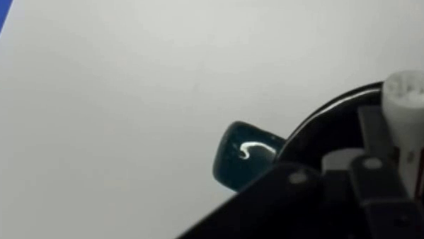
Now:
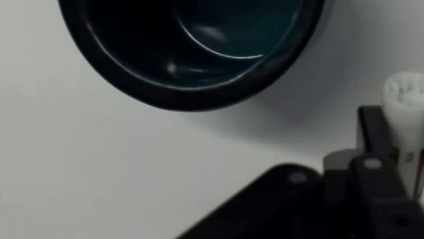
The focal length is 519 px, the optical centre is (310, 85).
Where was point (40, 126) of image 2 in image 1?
out of view
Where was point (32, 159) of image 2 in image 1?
out of view
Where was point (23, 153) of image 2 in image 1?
out of view
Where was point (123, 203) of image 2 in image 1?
out of view
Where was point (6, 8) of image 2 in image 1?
out of view
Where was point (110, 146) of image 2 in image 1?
out of view
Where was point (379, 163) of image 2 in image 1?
on the gripper
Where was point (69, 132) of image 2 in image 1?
out of view
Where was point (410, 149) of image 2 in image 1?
moved
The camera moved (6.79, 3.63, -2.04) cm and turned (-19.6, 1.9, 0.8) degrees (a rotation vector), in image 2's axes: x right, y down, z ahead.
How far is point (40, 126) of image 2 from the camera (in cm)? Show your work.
Match in image 1: out of view, so can't triangulate
Depth ~ 30.9 cm
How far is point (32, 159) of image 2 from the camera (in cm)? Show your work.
Match in image 1: out of view, so can't triangulate
Depth ~ 31.2 cm
